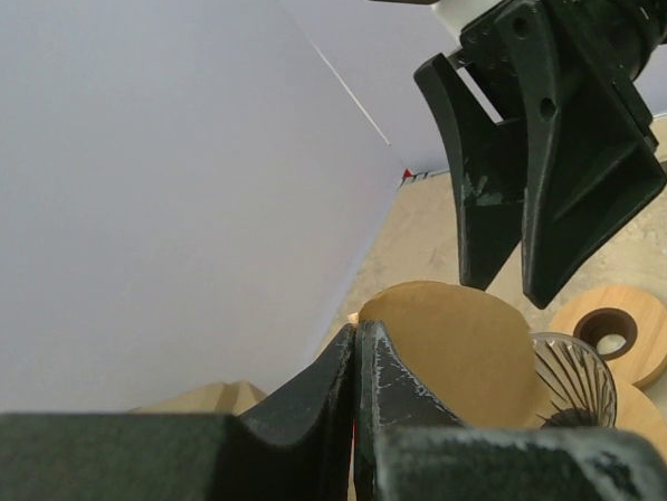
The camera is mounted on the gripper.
Depth comparison of the spot at (470, 52) and the spot at (251, 207): the farther is the spot at (251, 207).
The image puts the spot at (474, 472) at a depth of 3.1 cm.
The camera sees the spot at (403, 170) at a depth of 101.2 cm.
In this photo, of the spot at (276, 428) and the spot at (72, 30), the one closer to the camera is the spot at (276, 428).
The distance from the camera to the spot at (364, 168) comes out to 93.8 cm.
The real-world distance between the spot at (403, 170) and the spot at (364, 168) is approximately 11.5 cm.
